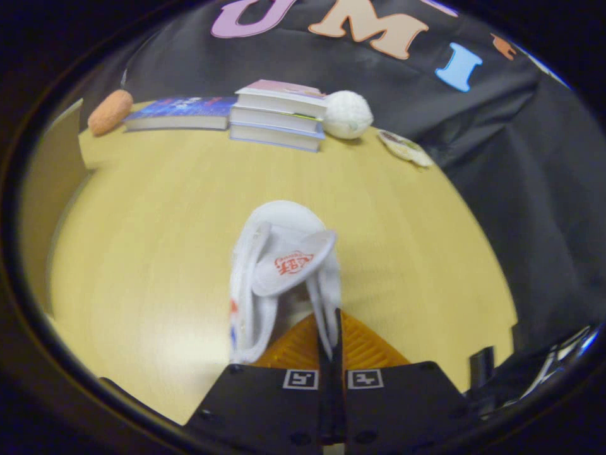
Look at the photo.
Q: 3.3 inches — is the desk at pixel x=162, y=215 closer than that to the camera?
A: No
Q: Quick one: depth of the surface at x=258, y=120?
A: Roughly 12.0 inches
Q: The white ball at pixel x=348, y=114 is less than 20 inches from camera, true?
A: Yes
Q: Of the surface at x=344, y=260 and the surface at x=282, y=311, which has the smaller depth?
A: The surface at x=282, y=311
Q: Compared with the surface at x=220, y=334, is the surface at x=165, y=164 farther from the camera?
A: Yes
